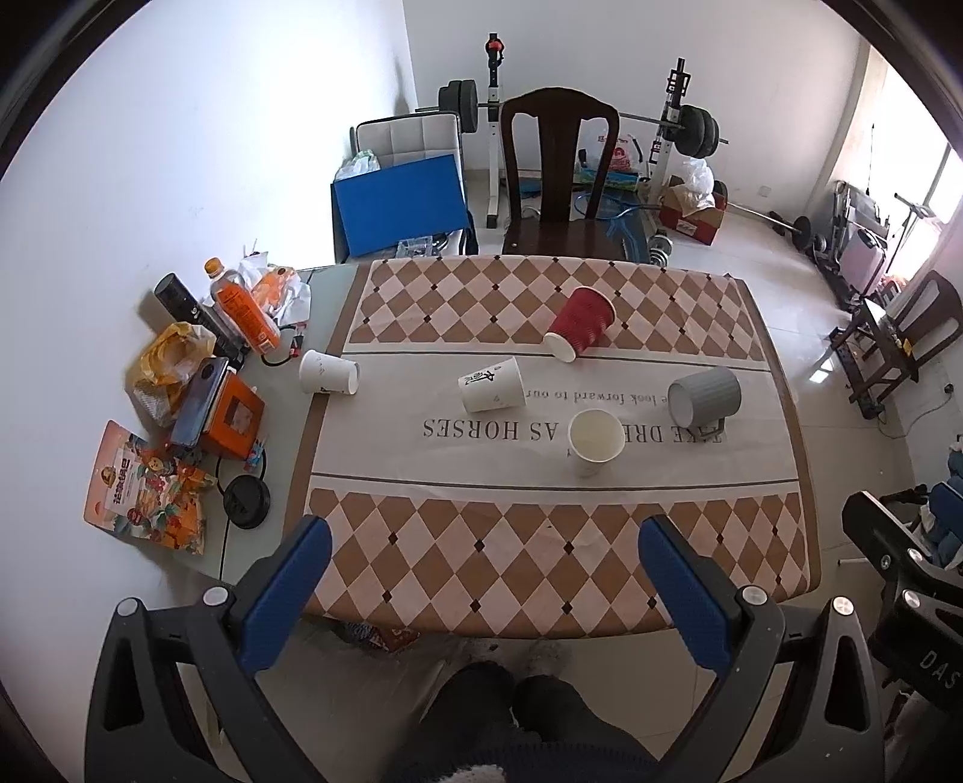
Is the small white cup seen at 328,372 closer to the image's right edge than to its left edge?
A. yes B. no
B.
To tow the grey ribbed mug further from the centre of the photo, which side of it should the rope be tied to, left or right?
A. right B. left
A.
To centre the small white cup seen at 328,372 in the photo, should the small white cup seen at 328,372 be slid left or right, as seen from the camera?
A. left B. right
B.
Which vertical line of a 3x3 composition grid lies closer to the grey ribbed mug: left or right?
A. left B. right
B.
